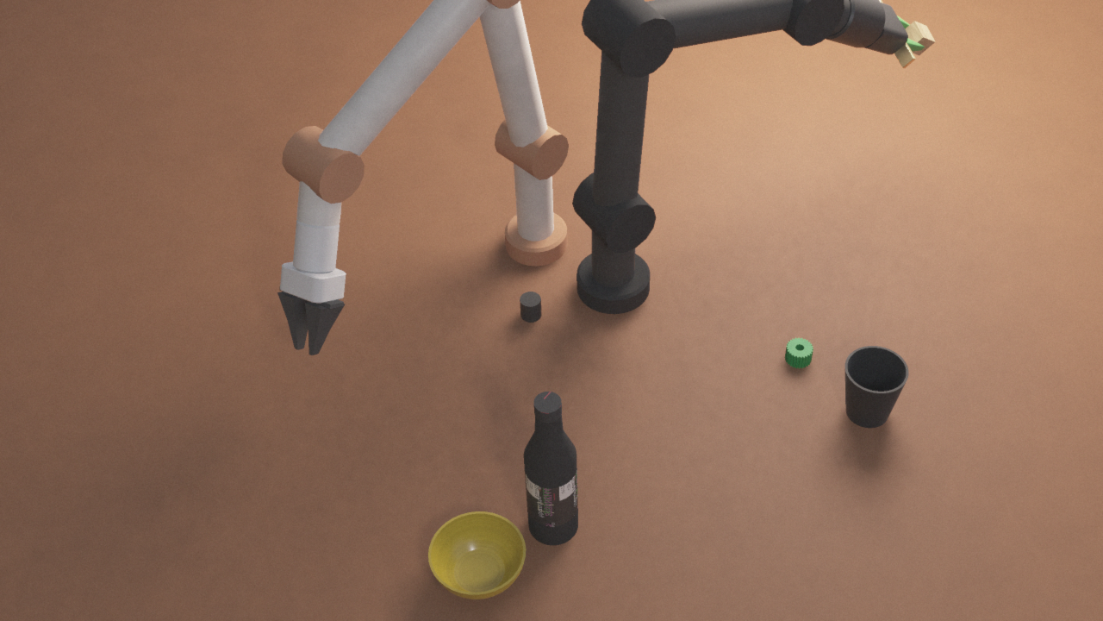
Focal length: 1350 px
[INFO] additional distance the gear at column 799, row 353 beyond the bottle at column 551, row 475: 0.27 metres
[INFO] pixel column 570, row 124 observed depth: 2.14 metres
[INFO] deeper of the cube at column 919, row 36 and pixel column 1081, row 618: the cube at column 919, row 36
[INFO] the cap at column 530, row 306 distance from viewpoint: 1.82 metres
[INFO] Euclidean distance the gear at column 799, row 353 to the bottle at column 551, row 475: 0.44 metres
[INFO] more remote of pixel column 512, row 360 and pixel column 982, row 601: pixel column 512, row 360
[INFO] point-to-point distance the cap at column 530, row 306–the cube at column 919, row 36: 0.66 metres
